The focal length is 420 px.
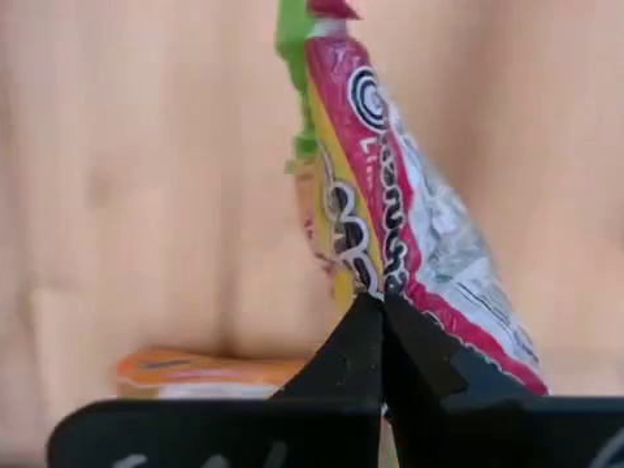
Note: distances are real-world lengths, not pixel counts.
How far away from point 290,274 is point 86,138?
5.74 inches

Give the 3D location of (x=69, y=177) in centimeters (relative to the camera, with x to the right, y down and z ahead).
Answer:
(-14.8, -3.5, 26.7)

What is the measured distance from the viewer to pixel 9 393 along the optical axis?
32.8 cm

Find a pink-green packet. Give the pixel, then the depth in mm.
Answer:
(384,247), 106 mm

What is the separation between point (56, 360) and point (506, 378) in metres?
0.34

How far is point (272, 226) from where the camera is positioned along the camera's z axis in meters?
0.26

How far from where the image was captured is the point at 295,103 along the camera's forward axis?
232mm

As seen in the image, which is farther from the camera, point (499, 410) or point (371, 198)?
point (371, 198)

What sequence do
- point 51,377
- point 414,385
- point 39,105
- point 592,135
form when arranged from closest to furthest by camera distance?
point 414,385
point 592,135
point 39,105
point 51,377

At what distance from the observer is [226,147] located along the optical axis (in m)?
0.25

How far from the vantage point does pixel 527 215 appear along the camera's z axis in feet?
0.76

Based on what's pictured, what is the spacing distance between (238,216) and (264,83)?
0.08 meters

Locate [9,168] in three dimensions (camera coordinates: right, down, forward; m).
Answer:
(-0.186, -0.041, 0.272)

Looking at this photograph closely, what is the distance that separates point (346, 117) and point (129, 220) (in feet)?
0.67

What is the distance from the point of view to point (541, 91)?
0.21 metres

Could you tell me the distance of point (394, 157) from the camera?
0.11 metres

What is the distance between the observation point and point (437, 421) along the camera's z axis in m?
0.06

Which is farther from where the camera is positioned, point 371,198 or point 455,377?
point 371,198
